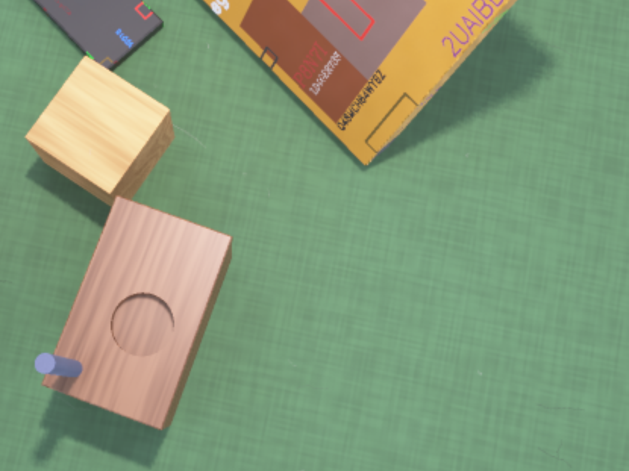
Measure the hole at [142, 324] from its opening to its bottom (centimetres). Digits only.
0.6
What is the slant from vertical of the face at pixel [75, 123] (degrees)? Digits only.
90
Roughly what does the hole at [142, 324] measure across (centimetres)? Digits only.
2.3
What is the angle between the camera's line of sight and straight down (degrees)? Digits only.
11
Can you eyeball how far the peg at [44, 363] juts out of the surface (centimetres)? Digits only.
5.6
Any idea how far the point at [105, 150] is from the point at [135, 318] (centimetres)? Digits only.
7.0
